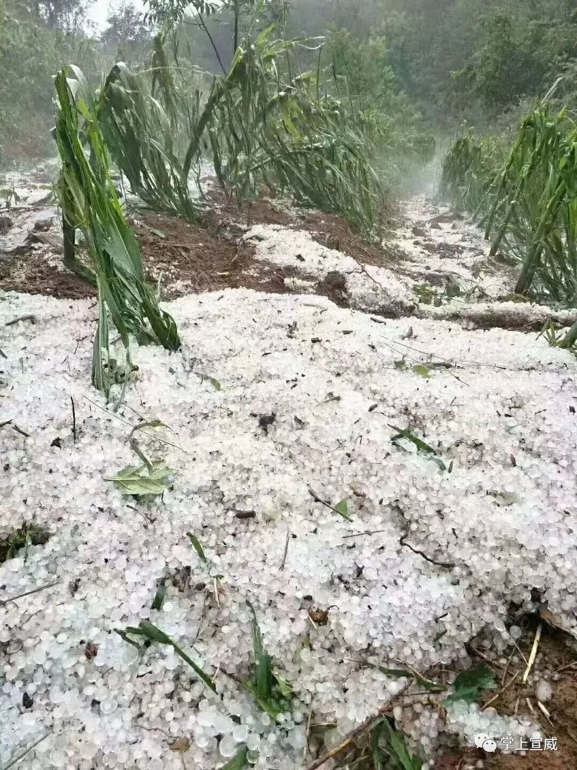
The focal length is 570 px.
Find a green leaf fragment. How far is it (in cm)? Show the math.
Location: (164, 640)
Endpoints: (115, 628), (215, 687)
Apparent size = √((215 − 115)² + (687 − 628)²) = 116 px
Actual size ≈ 11.3 cm
Depth = focal length × actual size / apparent size = 570 × 11.3 / 116 = 55.5 cm
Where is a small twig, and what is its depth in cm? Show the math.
Location: (533, 652)
Endpoints: (524, 683), (542, 623)
Apparent size = √((542 − 524)² + (683 − 623)²) = 63 px
Actual size ≈ 6.4 cm
Depth = focal length × actual size / apparent size = 570 × 6.4 / 63 = 57.9 cm
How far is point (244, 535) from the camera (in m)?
0.67
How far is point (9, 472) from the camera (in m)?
0.69
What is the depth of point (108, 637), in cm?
56.0
